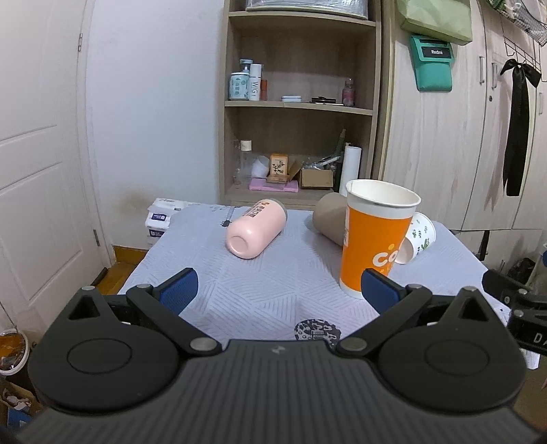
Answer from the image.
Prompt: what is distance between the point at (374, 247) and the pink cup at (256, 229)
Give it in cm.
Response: Roughly 16.4 cm.

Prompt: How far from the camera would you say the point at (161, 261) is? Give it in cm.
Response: Roughly 34.4 cm.

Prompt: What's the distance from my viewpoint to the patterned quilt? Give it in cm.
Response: Not in view.

